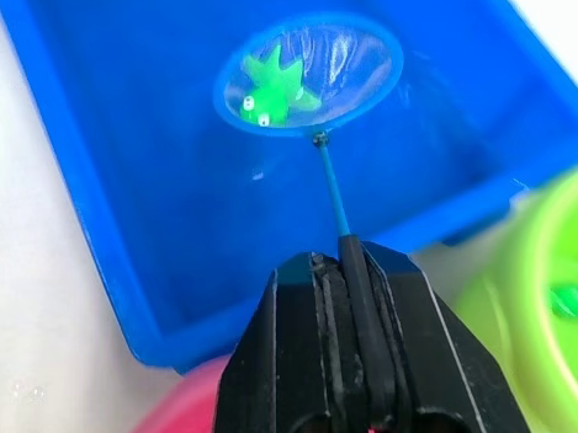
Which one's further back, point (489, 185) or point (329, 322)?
point (489, 185)

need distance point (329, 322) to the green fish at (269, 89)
about 14.4 cm

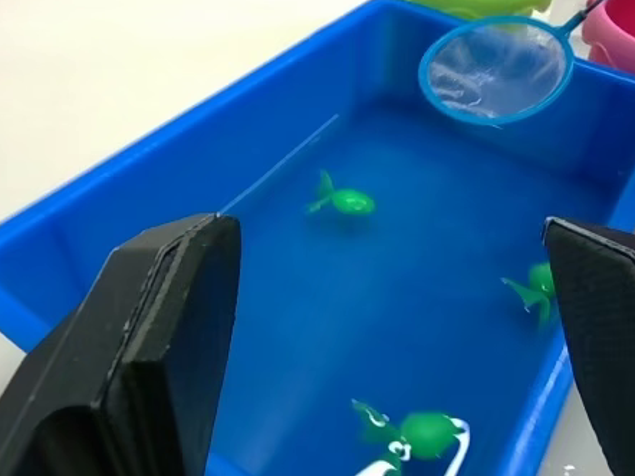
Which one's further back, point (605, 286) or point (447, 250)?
point (447, 250)

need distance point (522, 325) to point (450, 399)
about 5.2 cm

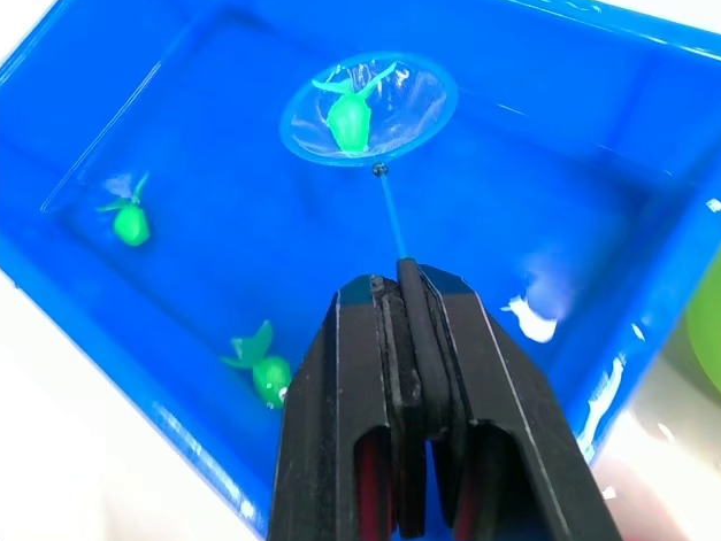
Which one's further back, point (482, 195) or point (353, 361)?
point (482, 195)

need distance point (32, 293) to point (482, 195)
about 18.2 cm

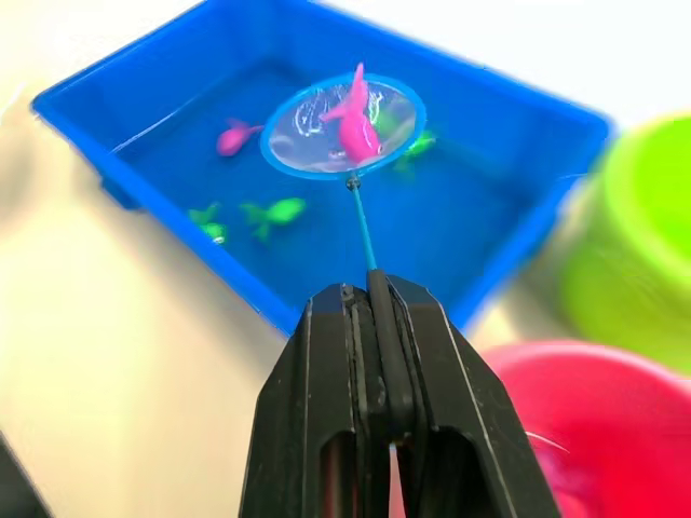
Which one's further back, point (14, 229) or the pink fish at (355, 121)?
point (14, 229)

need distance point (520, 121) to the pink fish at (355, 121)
about 9.9 cm

